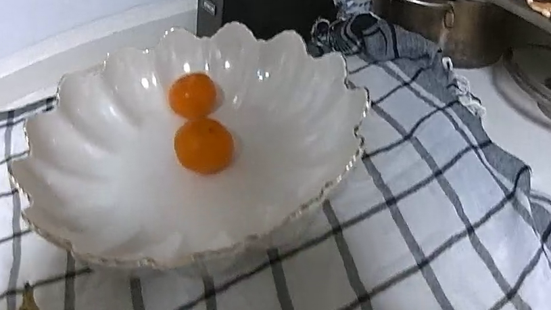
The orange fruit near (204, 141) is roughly 4.8 centimeters across.
